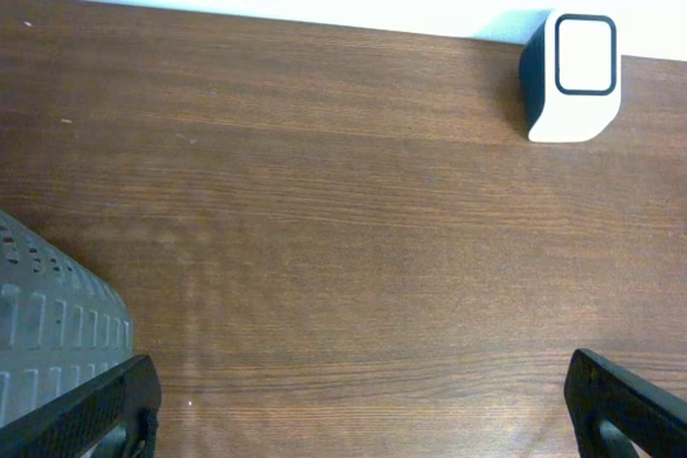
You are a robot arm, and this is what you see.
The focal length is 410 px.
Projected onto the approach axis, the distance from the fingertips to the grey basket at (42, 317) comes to 0.092 meters.
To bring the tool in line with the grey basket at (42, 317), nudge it left.
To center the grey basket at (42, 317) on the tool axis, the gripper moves 0.159 meters to the left and 0.056 meters down.
